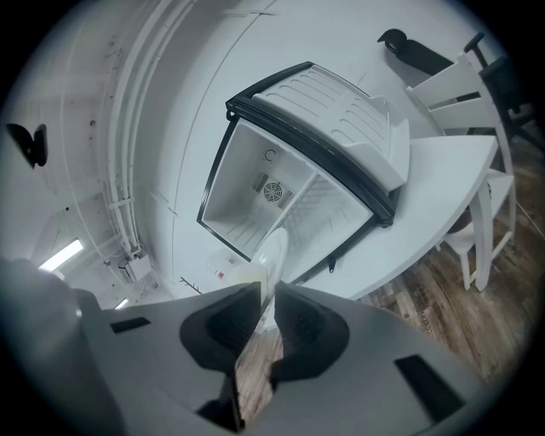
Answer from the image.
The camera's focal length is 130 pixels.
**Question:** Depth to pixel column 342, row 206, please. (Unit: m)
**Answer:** Roughly 0.425 m

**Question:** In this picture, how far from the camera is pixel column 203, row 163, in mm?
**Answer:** Roughly 1128 mm

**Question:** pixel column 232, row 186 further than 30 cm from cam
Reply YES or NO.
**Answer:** YES

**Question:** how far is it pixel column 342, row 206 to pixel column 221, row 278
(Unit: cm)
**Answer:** Roughly 142.8 cm

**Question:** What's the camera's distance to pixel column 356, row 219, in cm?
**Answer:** Roughly 30.7 cm

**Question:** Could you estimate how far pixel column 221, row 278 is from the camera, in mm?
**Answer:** Roughly 1352 mm

